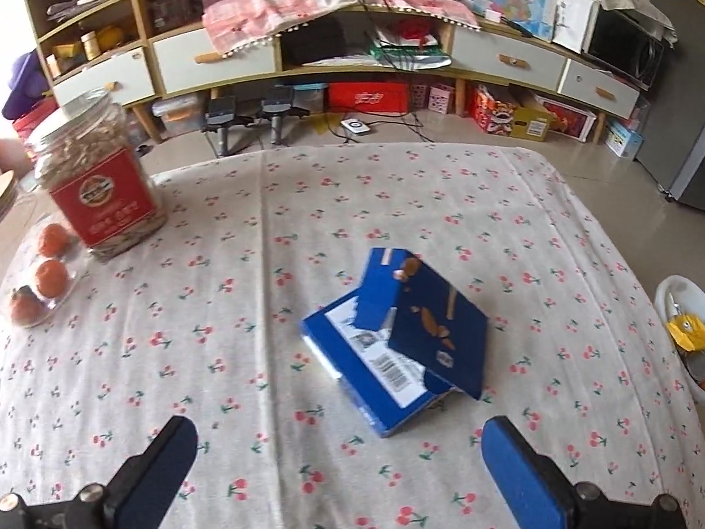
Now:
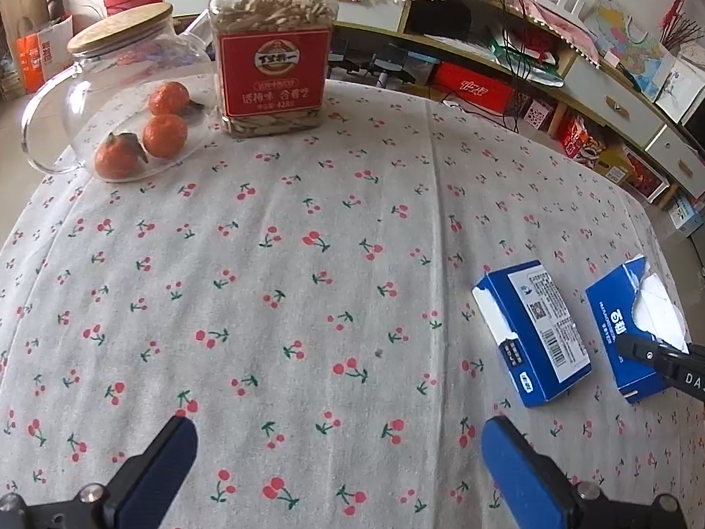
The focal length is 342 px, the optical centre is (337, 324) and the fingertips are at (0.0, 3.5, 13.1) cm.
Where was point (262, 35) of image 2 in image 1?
[76, 179]
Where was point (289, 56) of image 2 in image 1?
[105, 185]
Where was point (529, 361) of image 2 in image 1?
[359, 396]
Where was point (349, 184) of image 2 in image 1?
[185, 276]
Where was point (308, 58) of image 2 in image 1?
[121, 179]
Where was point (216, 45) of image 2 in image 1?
[52, 199]
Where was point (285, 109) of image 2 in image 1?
[127, 225]
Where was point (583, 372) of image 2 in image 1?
[441, 386]
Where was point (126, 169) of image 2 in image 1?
[32, 315]
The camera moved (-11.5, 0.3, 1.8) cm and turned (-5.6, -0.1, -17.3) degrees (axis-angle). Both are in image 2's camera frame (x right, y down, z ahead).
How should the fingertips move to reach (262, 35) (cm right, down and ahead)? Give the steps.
In image 1: (76, 179)
Lens distortion: too large to triangulate
Depth by eye ≈ 16.8 cm
Right of the camera ≈ -5.2 cm
Down from the camera ≈ -20.0 cm
From the fingertips = (right, down, depth) - fingertips = (-5.2, -20.0, 16.8) - (0.0, 3.5, 13.1) = (-5.2, -23.5, 3.7) cm
Would closing now pinch that exact spot? no
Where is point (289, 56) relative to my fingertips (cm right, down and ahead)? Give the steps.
In image 1: (105, 185)
Lens distortion: too large to triangulate
Depth by eye ≈ 19.0 cm
Right of the camera ≈ -3.5 cm
Down from the camera ≈ -19.4 cm
From the fingertips = (right, down, depth) - fingertips = (-3.5, -19.4, 19.0) - (0.0, 3.5, 13.1) = (-3.5, -22.9, 5.9) cm
Would closing now pinch that exact spot? no
